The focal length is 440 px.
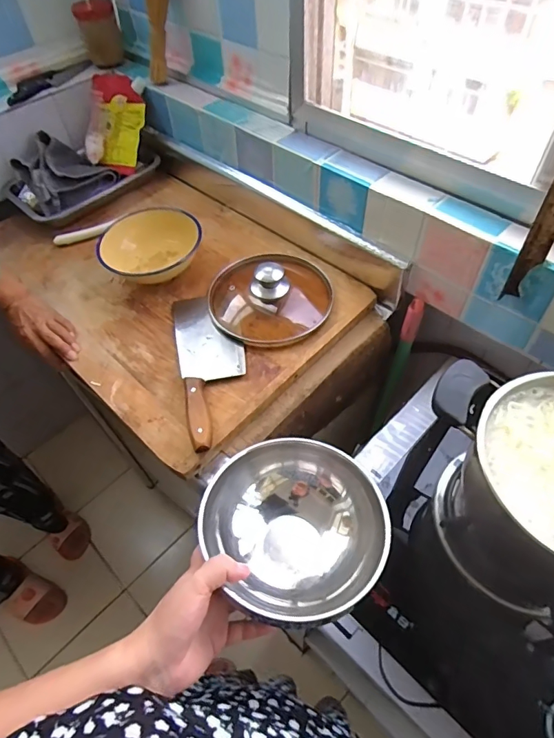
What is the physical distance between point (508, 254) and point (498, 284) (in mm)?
49

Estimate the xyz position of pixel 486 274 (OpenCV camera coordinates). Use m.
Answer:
(0.289, -0.131, 0.613)

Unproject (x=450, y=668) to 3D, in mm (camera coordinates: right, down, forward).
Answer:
(189, 326, 481)

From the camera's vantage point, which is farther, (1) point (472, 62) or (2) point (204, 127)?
(2) point (204, 127)

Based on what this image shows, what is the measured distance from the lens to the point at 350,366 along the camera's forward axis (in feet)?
2.373

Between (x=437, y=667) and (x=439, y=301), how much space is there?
19.38 inches

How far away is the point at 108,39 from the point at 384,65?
2.205ft

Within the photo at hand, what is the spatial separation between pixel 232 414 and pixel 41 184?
610mm

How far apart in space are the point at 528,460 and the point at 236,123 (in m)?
0.722

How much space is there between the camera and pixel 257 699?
402mm

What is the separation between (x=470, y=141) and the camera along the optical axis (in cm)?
60.9

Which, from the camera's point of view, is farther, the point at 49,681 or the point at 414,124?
the point at 414,124

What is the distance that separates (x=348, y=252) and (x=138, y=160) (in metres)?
0.509

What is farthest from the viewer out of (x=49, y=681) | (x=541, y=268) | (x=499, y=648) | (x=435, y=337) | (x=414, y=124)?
(x=435, y=337)

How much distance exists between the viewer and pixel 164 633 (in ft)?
1.112

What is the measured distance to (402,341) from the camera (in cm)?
78.6

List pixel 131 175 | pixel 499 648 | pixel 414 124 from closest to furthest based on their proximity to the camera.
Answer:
1. pixel 499 648
2. pixel 414 124
3. pixel 131 175

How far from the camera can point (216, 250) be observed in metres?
0.829

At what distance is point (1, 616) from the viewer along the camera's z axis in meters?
1.180

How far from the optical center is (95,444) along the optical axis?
4.693 ft

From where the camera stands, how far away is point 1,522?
4.968 feet

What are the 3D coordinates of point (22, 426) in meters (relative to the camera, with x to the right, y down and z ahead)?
(-0.799, 0.181, 1.389)

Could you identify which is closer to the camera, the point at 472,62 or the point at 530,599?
the point at 530,599
